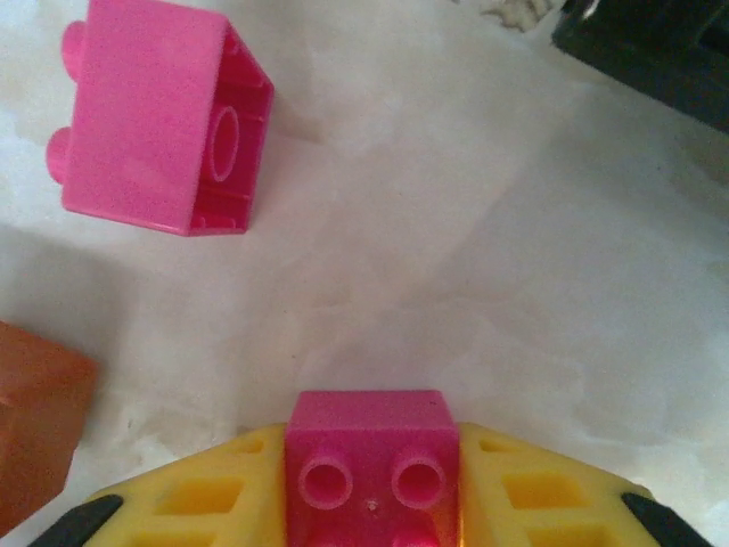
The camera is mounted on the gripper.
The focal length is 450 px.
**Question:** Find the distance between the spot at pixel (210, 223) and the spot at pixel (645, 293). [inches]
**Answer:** 3.6 in

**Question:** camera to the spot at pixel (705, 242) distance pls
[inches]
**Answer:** 3.7 in

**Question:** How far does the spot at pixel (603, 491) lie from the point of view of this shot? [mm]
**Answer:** 64 mm

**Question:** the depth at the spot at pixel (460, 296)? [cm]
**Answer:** 9.7 cm

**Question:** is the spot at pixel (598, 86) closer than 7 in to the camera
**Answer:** yes

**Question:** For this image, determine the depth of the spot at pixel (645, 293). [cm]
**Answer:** 9.6 cm

